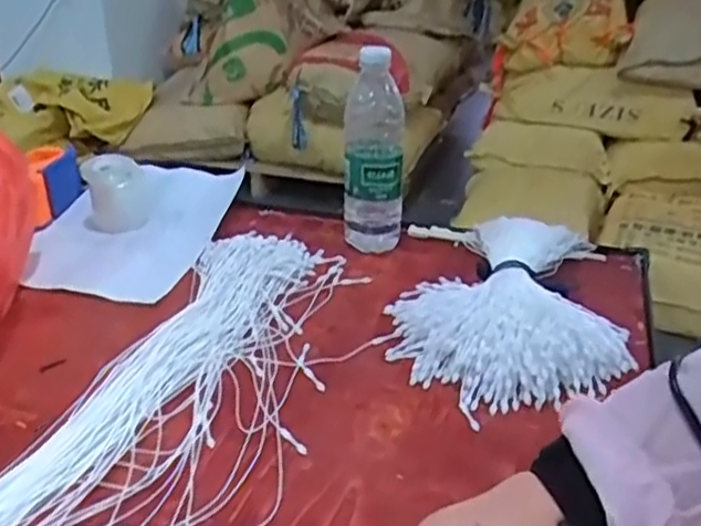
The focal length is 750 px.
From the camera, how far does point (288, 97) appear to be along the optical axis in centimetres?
262.6

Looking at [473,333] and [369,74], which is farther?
[369,74]

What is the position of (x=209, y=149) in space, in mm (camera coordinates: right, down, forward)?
(-525, -422, 2774)

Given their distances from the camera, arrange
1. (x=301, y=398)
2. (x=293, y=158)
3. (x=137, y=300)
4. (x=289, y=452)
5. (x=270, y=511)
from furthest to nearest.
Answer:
1. (x=293, y=158)
2. (x=137, y=300)
3. (x=301, y=398)
4. (x=289, y=452)
5. (x=270, y=511)

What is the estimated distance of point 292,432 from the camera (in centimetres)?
56.1

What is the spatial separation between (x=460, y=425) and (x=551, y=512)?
0.222 m

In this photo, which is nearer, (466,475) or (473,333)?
(466,475)

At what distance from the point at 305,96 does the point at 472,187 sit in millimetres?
788

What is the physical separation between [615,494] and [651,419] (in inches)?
1.70

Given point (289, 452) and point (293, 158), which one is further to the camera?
point (293, 158)

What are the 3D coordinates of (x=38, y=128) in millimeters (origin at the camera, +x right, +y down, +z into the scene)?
(-1071, -461, 2556)

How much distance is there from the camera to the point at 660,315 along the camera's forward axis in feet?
6.106

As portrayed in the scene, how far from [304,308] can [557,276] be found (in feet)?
0.871

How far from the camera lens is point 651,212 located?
2035 mm

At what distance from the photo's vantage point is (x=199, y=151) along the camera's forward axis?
279.4 cm

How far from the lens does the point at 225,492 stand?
19.97 inches

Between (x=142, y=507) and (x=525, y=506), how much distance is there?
0.266m

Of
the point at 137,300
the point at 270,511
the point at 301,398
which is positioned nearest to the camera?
the point at 270,511

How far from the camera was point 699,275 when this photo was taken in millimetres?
1865

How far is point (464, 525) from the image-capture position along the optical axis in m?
0.360

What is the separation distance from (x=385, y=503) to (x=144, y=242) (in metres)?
0.478

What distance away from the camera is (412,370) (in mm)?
627

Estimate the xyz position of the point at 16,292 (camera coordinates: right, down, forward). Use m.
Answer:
(-0.334, 0.029, 0.745)
